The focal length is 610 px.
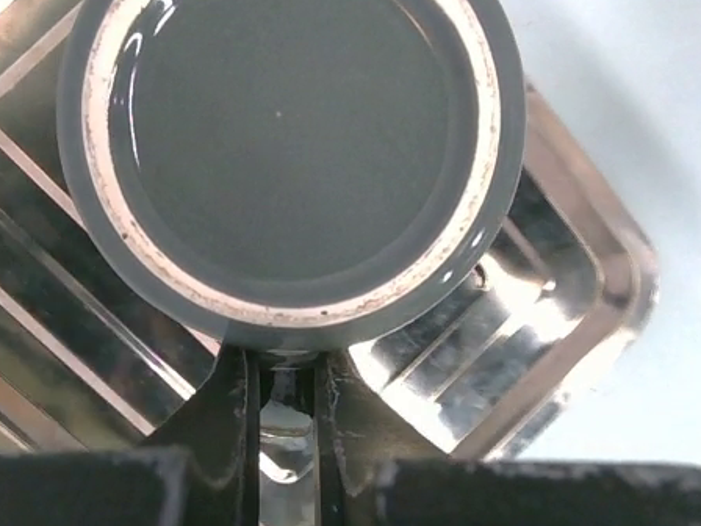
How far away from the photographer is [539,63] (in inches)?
10.61

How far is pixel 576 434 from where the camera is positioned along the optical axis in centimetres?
30.2

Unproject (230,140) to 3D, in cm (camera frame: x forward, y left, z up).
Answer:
(10.4, 2.1, 2.1)

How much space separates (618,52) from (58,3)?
234 mm

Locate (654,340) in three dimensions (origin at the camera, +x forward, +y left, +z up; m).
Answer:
(0.305, -0.146, -0.037)

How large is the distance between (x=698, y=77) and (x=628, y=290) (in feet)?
0.335

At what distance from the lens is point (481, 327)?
279 mm

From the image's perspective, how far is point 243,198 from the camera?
10.5 centimetres

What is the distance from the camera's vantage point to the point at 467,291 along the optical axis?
27.5cm

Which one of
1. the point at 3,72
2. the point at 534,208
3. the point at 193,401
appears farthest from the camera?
the point at 534,208

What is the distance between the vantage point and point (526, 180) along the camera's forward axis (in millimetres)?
274

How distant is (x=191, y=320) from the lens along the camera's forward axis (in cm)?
10.5

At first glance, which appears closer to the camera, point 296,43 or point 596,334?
point 296,43

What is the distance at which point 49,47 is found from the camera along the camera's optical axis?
219 millimetres

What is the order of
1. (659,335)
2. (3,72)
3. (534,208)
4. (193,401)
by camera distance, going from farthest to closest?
(659,335), (534,208), (3,72), (193,401)

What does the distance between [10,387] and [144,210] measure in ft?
0.562

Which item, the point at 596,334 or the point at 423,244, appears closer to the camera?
the point at 423,244

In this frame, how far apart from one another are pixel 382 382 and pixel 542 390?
7.6 cm

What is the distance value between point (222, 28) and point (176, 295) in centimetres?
4.6

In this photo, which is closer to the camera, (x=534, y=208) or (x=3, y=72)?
(x=3, y=72)

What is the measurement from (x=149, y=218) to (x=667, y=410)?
0.296 metres

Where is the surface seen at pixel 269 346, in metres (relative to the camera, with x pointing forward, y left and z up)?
(0.108, 0.014, -0.015)

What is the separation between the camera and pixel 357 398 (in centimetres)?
10.0
